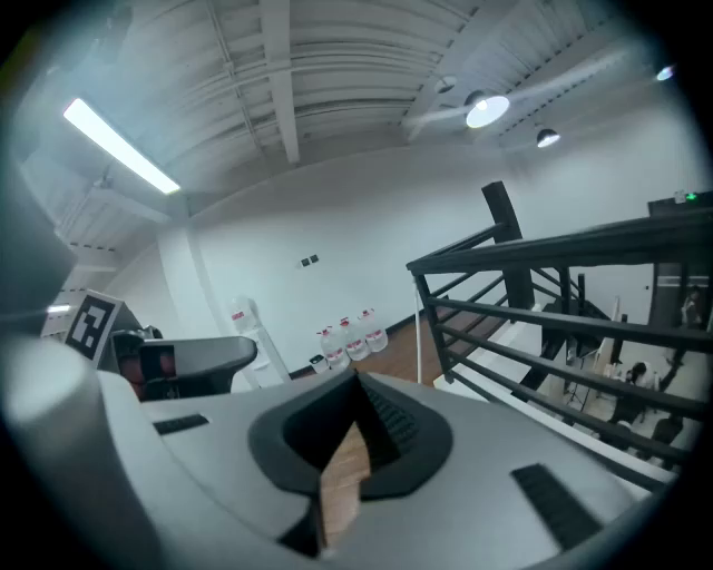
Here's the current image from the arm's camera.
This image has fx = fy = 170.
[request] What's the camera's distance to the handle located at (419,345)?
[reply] Roughly 36.6 in.
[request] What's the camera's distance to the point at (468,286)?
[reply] Roughly 99.3 in.
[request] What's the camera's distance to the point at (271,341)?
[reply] Roughly 78.1 in.
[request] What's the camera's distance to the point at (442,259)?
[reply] Roughly 26.7 in.
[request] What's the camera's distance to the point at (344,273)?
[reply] Roughly 85.2 in.
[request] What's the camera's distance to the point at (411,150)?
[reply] Roughly 92.5 in.
